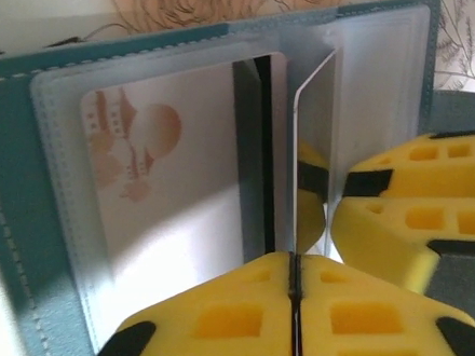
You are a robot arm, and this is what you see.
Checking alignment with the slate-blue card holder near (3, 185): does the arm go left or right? Left
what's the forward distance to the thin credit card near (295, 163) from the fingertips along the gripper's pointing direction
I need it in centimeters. 3.4 cm
